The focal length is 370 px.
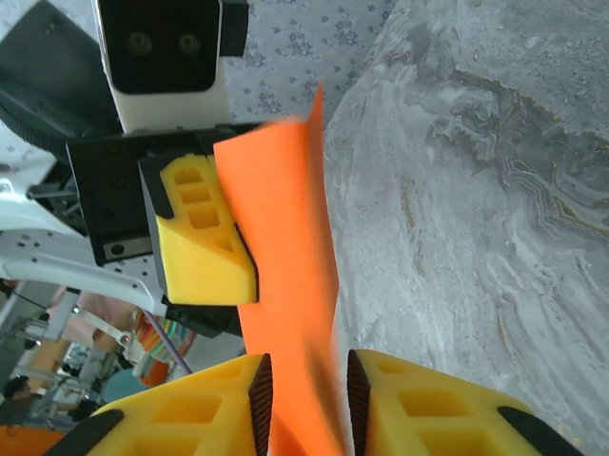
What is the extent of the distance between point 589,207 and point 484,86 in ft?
0.536

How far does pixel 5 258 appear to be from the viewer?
38.7cm

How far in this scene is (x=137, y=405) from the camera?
0.065 metres

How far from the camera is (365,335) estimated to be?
1.111 ft

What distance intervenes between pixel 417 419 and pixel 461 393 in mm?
12

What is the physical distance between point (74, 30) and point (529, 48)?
319 mm

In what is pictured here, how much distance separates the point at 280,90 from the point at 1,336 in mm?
776

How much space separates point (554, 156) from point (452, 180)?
0.281ft

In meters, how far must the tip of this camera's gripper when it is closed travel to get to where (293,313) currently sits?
0.016

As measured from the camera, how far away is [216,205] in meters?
0.133

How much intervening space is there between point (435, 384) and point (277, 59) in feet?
2.262

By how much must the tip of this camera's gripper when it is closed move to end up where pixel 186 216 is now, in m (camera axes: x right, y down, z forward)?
(-0.042, -0.040, 0.034)

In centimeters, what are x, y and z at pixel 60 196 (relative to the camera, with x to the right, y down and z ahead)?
(-18.2, -2.4, 27.3)

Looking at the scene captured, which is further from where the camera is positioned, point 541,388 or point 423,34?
point 423,34

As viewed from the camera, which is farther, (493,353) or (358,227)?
(358,227)

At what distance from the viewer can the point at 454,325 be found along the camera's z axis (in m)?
0.257

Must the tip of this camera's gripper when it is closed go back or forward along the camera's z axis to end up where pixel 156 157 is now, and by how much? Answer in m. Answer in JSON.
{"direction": "forward", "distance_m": 0.054}

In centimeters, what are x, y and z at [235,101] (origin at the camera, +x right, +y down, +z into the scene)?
(-13.0, -23.6, 68.7)

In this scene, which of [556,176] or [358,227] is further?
[358,227]

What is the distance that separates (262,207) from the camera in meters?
0.107

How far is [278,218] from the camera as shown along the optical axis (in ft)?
0.325

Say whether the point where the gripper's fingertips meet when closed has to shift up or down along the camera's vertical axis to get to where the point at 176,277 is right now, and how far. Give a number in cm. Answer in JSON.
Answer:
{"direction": "up", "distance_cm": 1.8}

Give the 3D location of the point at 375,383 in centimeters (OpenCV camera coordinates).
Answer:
(1.3, 3.0, 7.2)

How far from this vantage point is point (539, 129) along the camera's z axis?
25.6 centimetres

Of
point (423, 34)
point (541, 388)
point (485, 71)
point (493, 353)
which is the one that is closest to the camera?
point (541, 388)

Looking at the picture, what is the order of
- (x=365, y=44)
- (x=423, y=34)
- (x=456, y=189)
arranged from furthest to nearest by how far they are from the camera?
(x=365, y=44) → (x=423, y=34) → (x=456, y=189)

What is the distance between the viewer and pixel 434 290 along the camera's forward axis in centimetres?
28.6
